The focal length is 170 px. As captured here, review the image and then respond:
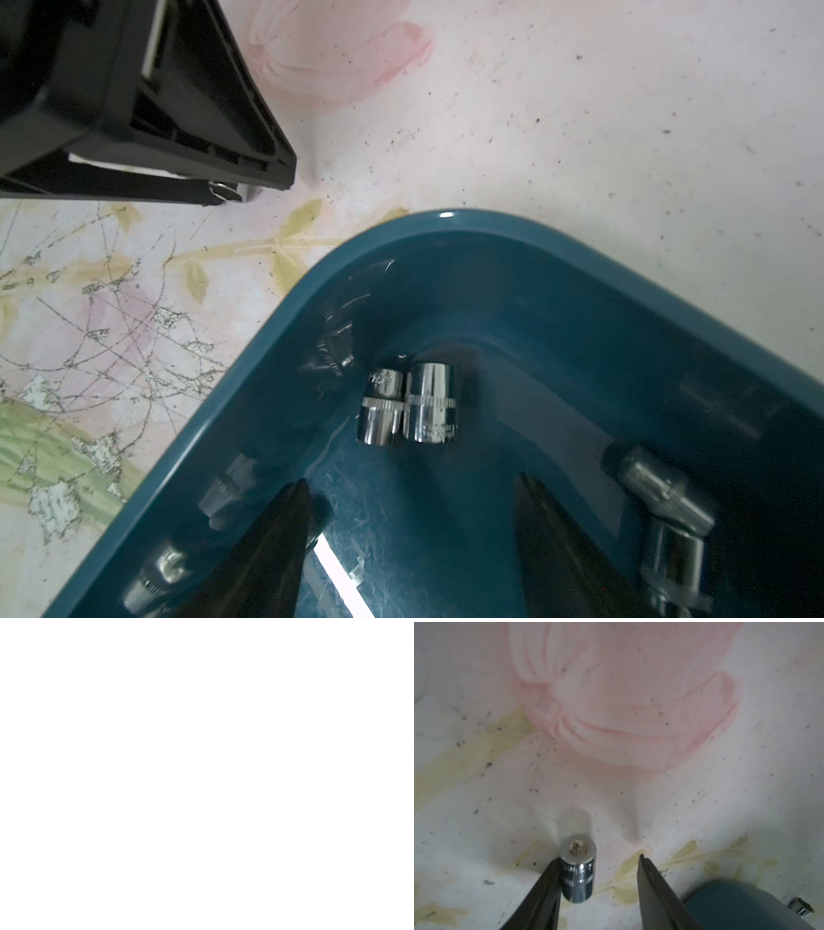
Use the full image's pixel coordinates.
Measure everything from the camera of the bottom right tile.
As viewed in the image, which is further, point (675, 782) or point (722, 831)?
point (722, 831)

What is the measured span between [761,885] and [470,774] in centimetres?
28.9

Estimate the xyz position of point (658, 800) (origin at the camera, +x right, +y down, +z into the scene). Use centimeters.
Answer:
(2.3, 1.3, 10.5)

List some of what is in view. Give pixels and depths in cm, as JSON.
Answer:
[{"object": "box", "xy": [731, 904], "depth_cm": 14.2}]

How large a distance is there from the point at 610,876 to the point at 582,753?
3.20 inches

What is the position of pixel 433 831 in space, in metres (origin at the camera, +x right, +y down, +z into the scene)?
(-0.076, 0.021, 0.063)

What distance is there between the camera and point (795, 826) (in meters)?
0.187

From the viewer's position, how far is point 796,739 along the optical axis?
0.434ft

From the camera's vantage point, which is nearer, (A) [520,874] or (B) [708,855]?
(A) [520,874]

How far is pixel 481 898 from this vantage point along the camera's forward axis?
0.275ft

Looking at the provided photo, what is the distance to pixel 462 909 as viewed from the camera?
0.082 metres

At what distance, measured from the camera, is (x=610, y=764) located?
0.084m

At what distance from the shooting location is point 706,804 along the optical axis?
0.123m

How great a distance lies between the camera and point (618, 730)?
78 mm

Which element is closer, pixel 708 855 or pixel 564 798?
pixel 564 798

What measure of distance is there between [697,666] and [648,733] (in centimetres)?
3.5

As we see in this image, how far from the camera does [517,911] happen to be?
0.060 metres

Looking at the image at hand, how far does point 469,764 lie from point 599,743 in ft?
0.171
